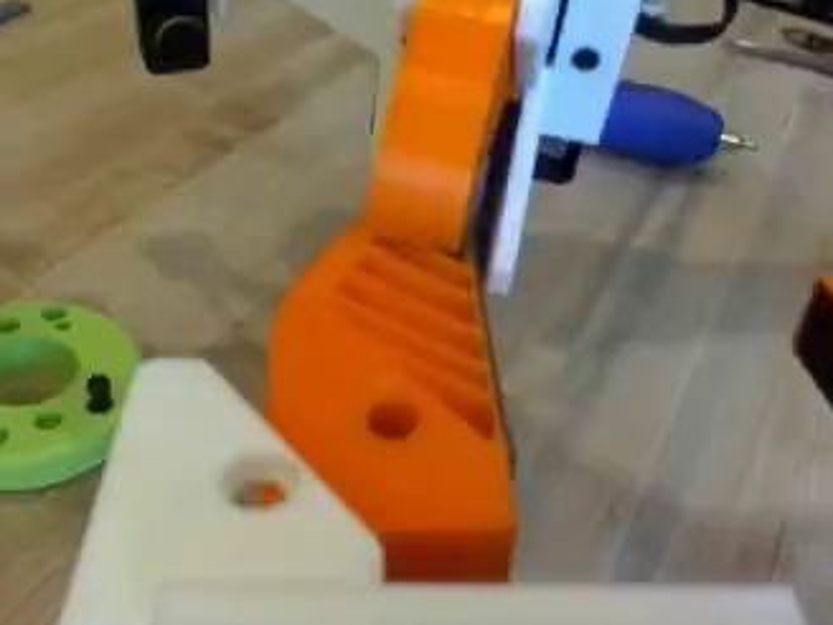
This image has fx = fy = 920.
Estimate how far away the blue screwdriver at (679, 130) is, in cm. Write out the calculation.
Physical span ≈ 4.4 cm
Edge pixels: (671, 166), (688, 97)
Span in pixels = √((688 − 671)² + (166 − 97)²) = 71 px
Depth = focal length × physical span ÷ span in pixels = 920 × 4.4 ÷ 71 = 57.0 cm
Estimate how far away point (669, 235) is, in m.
0.533
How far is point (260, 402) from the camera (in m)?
0.384
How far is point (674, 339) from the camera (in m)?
0.456
